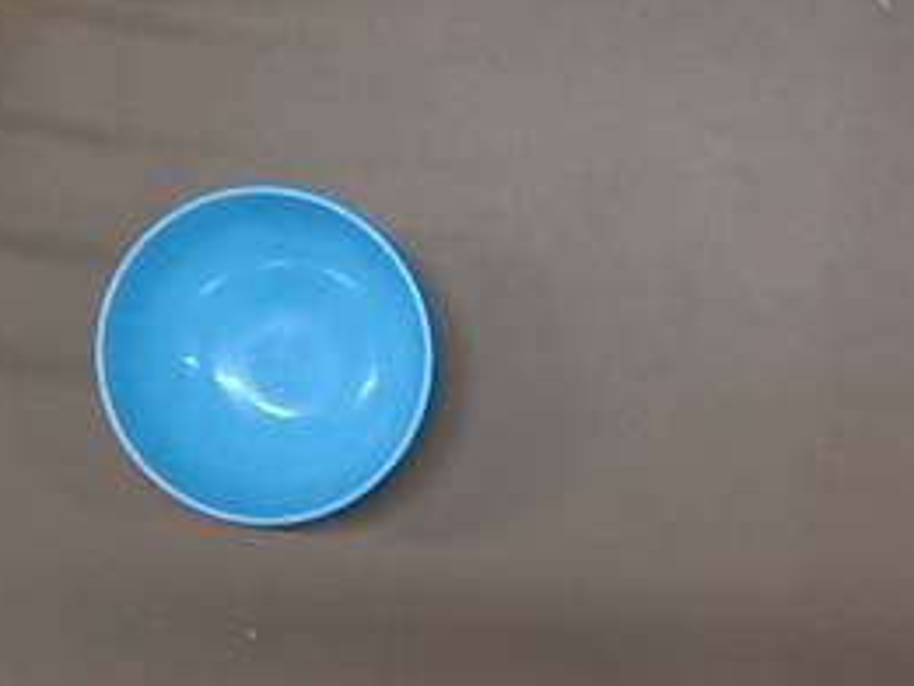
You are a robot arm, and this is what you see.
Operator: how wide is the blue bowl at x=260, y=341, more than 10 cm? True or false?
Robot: true
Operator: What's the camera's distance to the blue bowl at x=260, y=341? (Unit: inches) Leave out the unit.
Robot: 22.5
